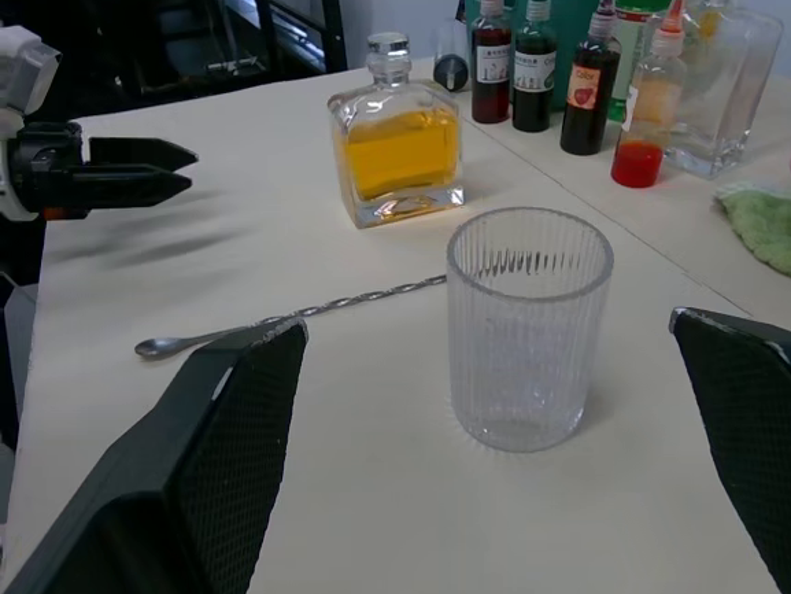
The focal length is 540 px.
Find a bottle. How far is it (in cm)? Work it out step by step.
Position in the image: (394, 126)
Opposite edges: (380, 33), (410, 216)
Apparent span = sqrt((410 - 380)^2 + (216 - 33)^2) = 185 px
Actual span: about 13.0 cm
Distance from the camera = focal length * actual span / apparent span = 540 * 13.0 / 185 = 37.9 cm
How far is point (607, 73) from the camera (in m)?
0.451
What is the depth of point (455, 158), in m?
0.409
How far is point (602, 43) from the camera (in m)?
0.445
